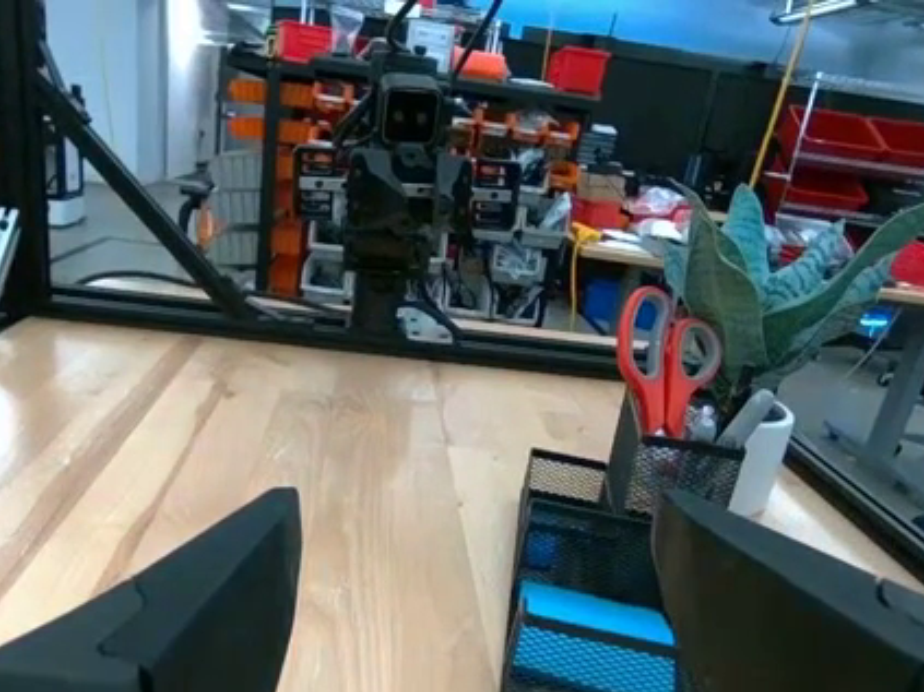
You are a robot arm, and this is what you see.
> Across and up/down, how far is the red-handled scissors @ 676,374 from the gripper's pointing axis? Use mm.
Right 153 millimetres / down 82 millimetres
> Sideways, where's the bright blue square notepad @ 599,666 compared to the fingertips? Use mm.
Right 80 millimetres
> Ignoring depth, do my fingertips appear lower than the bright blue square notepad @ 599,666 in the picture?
No
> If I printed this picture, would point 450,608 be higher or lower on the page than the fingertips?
Lower
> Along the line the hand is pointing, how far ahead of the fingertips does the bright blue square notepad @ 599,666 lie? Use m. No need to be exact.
0.16 metres
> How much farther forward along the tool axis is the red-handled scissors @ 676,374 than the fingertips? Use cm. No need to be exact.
31 centimetres
